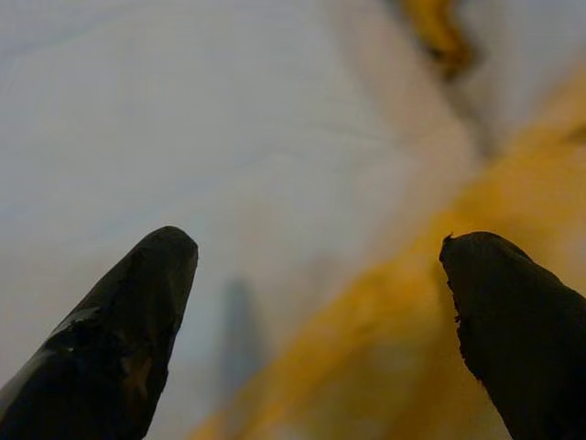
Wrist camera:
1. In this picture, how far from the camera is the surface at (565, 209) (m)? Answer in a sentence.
The estimated depth of the surface at (565, 209) from the camera is 0.111 m.
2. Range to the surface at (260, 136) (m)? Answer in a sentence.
The camera is separated from the surface at (260, 136) by 0.168 m.
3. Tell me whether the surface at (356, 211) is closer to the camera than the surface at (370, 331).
nope
